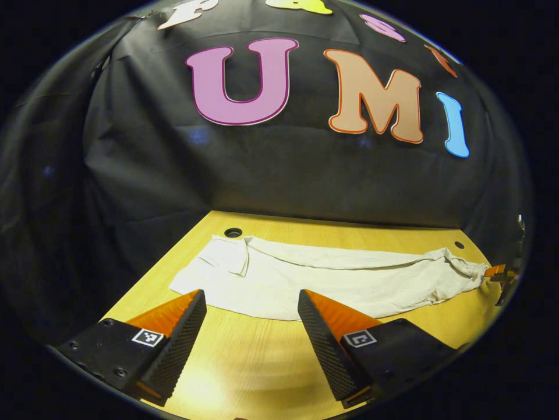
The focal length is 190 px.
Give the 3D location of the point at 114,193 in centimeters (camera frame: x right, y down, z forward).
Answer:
(-54.6, -6.6, 44.0)

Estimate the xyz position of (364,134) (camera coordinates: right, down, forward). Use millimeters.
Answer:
(231, -223, 420)

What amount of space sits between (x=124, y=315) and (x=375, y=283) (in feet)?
1.731

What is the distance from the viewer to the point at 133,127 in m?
0.398

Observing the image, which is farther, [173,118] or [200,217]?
[200,217]

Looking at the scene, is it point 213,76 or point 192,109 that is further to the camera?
point 192,109

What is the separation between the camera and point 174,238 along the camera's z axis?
0.593 meters

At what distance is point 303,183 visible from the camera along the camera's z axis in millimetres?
528

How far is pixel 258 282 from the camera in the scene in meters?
0.355

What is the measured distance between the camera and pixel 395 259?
1.268 feet

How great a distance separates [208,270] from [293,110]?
0.479 meters

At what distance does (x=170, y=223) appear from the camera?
0.574m

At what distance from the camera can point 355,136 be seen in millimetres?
426

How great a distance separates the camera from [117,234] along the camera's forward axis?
0.472 meters

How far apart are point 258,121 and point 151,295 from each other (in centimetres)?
53.3

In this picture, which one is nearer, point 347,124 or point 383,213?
point 347,124

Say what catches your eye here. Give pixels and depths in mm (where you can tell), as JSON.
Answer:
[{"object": "cuffs", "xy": [236, 258], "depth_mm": 416}, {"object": "wooden table", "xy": [256, 362]}, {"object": "bunched waist", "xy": [456, 269]}, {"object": "black cloth wall", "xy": [256, 175], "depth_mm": 529}]

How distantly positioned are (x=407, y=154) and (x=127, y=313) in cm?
82.9
